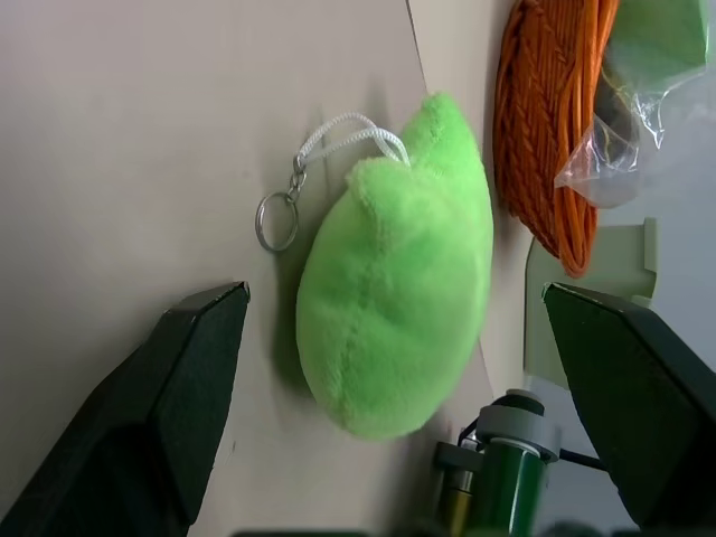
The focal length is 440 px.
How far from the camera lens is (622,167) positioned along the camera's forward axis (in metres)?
0.282

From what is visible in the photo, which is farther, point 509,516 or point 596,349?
point 509,516

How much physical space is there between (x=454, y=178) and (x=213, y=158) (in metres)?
0.057

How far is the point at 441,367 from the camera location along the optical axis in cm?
11.1

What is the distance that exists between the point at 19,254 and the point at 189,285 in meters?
0.033

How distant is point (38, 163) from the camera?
0.069 metres

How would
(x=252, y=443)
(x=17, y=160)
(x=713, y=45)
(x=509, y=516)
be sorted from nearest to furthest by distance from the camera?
(x=17, y=160)
(x=252, y=443)
(x=509, y=516)
(x=713, y=45)

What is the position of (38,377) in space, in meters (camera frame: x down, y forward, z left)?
(0.018, 0.071, 0.052)

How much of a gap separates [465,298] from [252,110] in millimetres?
70

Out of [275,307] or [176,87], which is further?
[275,307]

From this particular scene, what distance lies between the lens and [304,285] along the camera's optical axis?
113 mm

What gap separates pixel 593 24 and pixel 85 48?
0.286 metres

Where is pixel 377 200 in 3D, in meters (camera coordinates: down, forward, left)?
(-0.015, 0.094, -0.004)

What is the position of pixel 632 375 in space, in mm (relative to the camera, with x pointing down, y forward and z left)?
(17, 71, -45)

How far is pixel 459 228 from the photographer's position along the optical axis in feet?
0.337

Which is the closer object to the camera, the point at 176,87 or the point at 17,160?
the point at 17,160

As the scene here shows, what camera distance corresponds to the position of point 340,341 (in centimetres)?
10.5

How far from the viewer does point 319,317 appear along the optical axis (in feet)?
0.349

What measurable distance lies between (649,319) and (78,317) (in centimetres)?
9.9

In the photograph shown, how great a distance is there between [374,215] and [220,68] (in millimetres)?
48

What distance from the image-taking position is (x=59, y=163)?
71mm

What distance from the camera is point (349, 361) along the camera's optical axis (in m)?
0.105

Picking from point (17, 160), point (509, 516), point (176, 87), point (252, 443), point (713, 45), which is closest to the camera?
point (17, 160)
